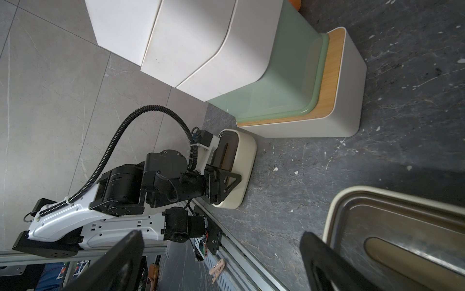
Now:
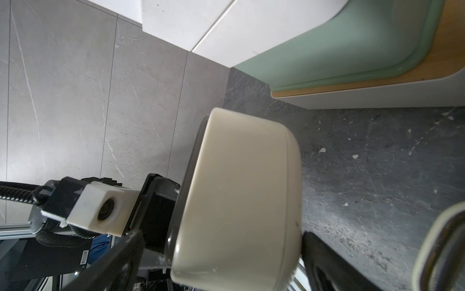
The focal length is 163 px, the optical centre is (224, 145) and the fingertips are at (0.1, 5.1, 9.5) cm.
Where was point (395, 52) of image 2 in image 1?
[299, 102]
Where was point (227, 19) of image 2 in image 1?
[201, 72]
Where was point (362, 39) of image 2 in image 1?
[279, 92]
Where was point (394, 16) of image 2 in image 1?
[293, 82]
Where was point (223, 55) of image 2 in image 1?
[198, 92]
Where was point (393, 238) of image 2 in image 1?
[320, 232]
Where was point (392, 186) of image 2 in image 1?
[318, 193]
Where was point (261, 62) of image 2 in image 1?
[226, 99]
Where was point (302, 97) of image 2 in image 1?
[257, 127]
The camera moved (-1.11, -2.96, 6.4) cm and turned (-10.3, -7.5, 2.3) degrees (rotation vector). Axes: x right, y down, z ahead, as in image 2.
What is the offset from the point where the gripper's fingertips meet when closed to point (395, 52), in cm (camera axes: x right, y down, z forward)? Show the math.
Same point in image 1: (299, 102)
Lens distortion: small
With the camera's turn undone = (299, 102) rotated by (10.3, 7.5, -2.3) degrees = (331, 60)
Disparity in x = 331 - 395 = -64 px
Pixels from centre = 331 - 224 = 107 px
Depth = (focal length * move right - pixels from centre * move ahead) / disparity = (163 * (-1.11) - 107 * 6.4) / (-64) = (-180.93 - 684.8) / (-64) = -865.73 / (-64) = 13.5 cm
Right of the camera ~ 14.3 cm
Down from the camera ~ -7.2 cm
Offset = (right, down, depth) - fingertips = (14.3, -7.2, 13.5) - (0.1, 5.1, 9.5) = (14.2, -12.3, 4.0) cm
Is that point where the fingertips would close? no
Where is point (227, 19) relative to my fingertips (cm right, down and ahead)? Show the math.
Same point in image 1: (201, 72)
Lens distortion: small
With the camera's turn undone = (201, 72) rotated by (10.3, 7.5, -2.3) degrees = (217, 35)
Disparity in y = 35 - 19 = 16 px
Pixels from centre = 35 - 145 = -110 px
Depth = (focal length * move down - pixels from centre * move ahead) / disparity = (163 * (-2.96) - (-110) * 6.4) / 16 = (-482.48 - (-704)) / 16 = 221.52 / 16 = 13.8 cm
Right of the camera ~ 0.3 cm
Down from the camera ~ -10.0 cm
Offset = (right, down, depth) - fingertips = (0.3, -10.0, 13.8) - (0.1, 5.1, 9.5) = (0.2, -15.1, 4.3) cm
Is that point where the fingertips would close? no
